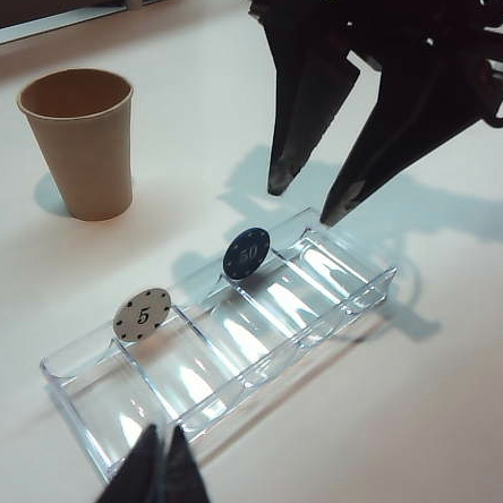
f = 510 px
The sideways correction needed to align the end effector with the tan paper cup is 6.9 centimeters to the left.
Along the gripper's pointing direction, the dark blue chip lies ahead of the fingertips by 21.9 centimeters.
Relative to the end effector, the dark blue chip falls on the right.
